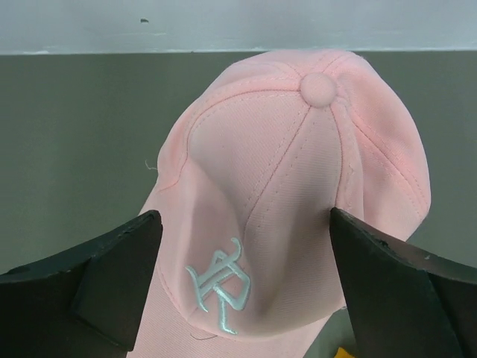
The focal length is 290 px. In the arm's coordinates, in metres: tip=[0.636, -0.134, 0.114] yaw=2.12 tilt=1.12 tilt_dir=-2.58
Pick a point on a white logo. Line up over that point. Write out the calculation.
White logo: at (224, 266)
Spot straight below the gripper: (244, 216)
Gap right in the image ≈ -0.009 m
Gap up in the image ≈ -0.025 m
Image right, in the arm's axes = (cos(yaw), sin(yaw)) = (cos(2.12), sin(2.12)) = (-0.522, 0.853)
Image up, in the arm's axes = (-sin(yaw), cos(yaw)) = (-0.853, -0.522)
Move = gap right × image right + gap up × image up = -0.009 × (-0.522, 0.853) + (-0.025) × (-0.853, -0.522) = (0.026, 0.005) m
Target = tip + move = (0.636, -0.134) + (0.026, 0.005) = (0.662, -0.129) m
Length of the move = √(0.026² + 0.005²) = 0.026 m
Already lined up (within 0.02 m)? 0.026 ≥ 0.02, so no
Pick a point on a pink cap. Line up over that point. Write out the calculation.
Pink cap: at (297, 134)
Spot straight below the gripper: (244, 216)
Gap right in the image ≈ 0.026 m
Gap up in the image ≈ 0.035 m
Image right, in the arm's axes = (cos(yaw), sin(yaw)) = (cos(2.12), sin(2.12)) = (-0.522, 0.853)
Image up, in the arm's axes = (-sin(yaw), cos(yaw)) = (-0.853, -0.522)
Move = gap right × image right + gap up × image up = 0.026 × (-0.522, 0.853) + 0.035 × (-0.853, -0.522) = (-0.043, 0.004) m
Target = tip + move = (0.636, -0.134) + (-0.043, 0.004) = (0.593, -0.130) m
Length of the move = √((-0.043)² + 0.004²) = 0.043 m
Already lined up (within 0.02 m)? 0.043 ≥ 0.02, so no
